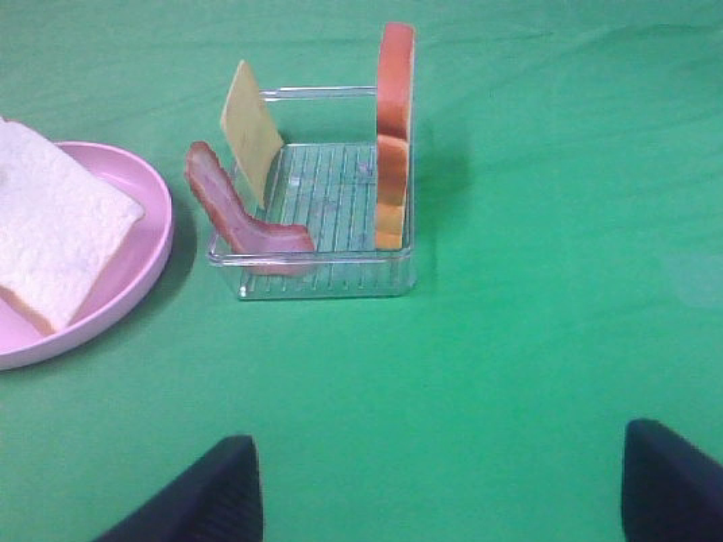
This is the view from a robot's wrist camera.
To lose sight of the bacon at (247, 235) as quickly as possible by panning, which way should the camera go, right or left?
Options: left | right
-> right
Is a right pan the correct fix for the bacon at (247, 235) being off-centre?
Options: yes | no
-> no
